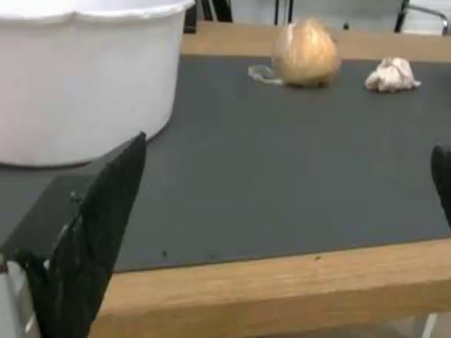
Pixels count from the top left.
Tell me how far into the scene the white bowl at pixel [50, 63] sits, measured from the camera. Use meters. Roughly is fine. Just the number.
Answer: 0.27
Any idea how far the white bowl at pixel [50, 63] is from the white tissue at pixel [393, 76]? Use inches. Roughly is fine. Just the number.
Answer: 16
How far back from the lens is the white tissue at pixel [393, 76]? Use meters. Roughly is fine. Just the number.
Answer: 0.51
